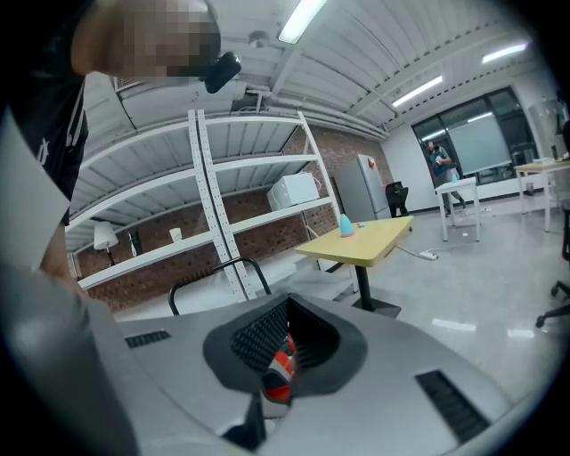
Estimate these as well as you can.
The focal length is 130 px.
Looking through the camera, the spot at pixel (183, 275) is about 1151 millimetres away.
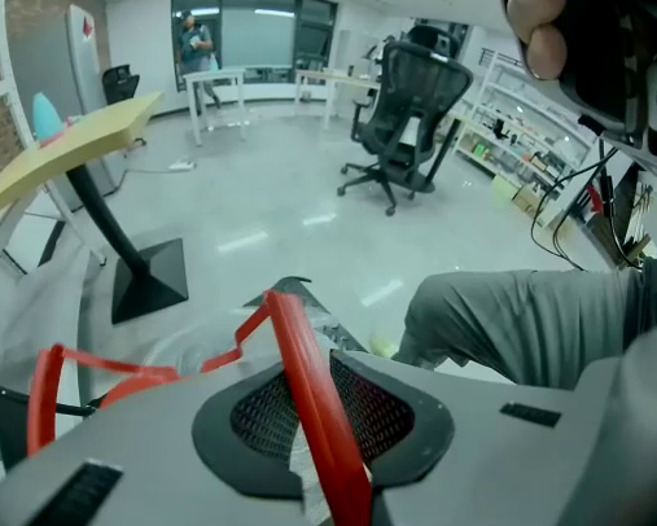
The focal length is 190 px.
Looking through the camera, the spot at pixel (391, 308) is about 963 millimetres away.
